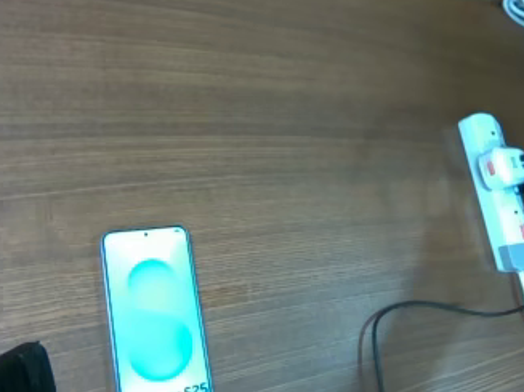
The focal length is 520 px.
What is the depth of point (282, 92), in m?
0.550
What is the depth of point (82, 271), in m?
0.396
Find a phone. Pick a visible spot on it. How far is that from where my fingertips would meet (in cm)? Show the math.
Where the fingertips would meet: pixel (306, 372), depth ≈ 9.5 cm
Phone: pixel (156, 324), depth ≈ 40.5 cm
Forward = object depth − fingertip depth = 40.5 − 9.5 = 31.0 cm
Right of the fingertips ≈ -12.1 cm
Down from the fingertips ≈ 7.2 cm
Straight-line distance = √(forward² + right² + down²) = √(31.0² + (-12.1)² + 7.2²) = 34.0 cm
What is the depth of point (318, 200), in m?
0.531
